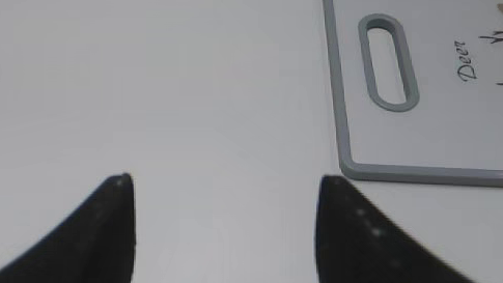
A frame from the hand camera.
(1) Let me know whether the handle at (372,21) exceeds 30 mm in width. (yes/no)
Solution: yes
(2) Which of the two, the handle at (372,21) or the cutting board at (465,121), is further from the camera?
Solution: the handle
